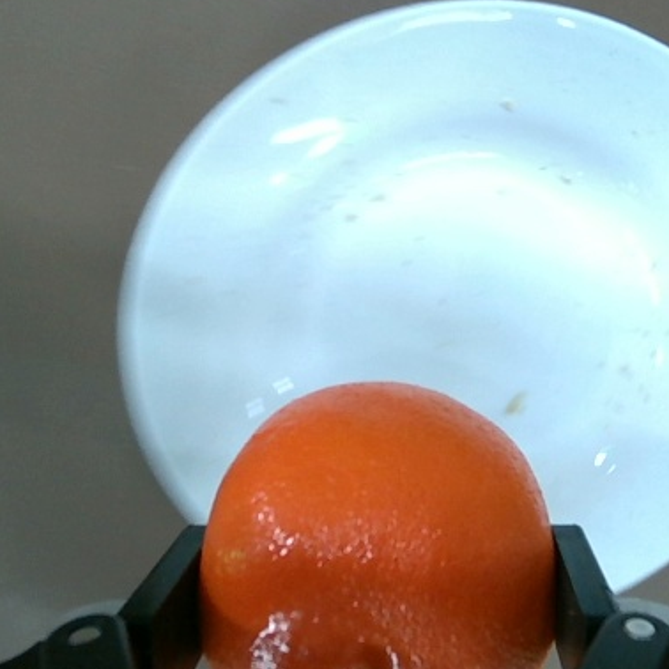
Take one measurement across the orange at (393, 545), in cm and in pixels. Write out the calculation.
Physical size ≈ 6.8 cm
Edges: (204, 545), (553, 545)
Size in the image = 553 - 204 = 349 px
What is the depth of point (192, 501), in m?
0.244
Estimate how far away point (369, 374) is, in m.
0.240
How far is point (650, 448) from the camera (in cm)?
24.9
